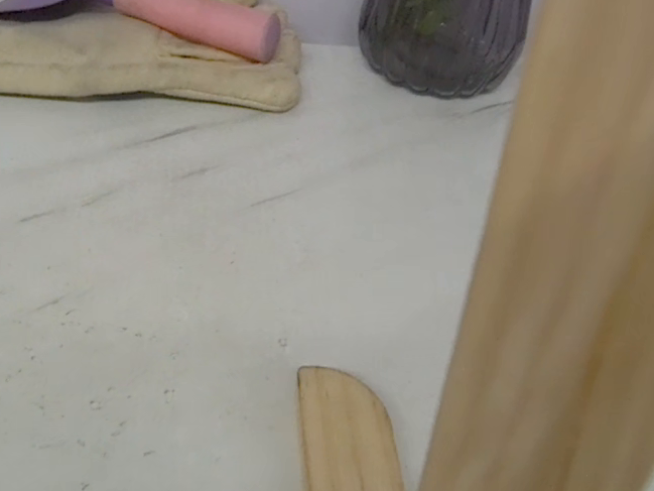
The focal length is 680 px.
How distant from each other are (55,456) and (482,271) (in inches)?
7.22

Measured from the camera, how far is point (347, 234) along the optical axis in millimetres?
317

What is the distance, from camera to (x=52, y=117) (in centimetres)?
35.2

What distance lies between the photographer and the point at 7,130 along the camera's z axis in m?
0.339

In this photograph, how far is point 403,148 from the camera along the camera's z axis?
0.381 m

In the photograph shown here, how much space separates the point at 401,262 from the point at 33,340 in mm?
158

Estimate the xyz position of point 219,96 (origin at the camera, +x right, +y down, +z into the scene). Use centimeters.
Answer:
(-6.2, -7.8, 37.5)

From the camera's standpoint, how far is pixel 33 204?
299mm

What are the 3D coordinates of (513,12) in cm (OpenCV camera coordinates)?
(10.6, -12.6, 40.7)

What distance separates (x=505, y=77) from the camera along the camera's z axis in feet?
1.429

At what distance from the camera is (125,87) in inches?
14.26

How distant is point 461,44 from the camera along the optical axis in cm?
40.8

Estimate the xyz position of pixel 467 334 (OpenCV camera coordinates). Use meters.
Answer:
(0.015, 0.009, 0.075)

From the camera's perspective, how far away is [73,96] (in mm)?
359
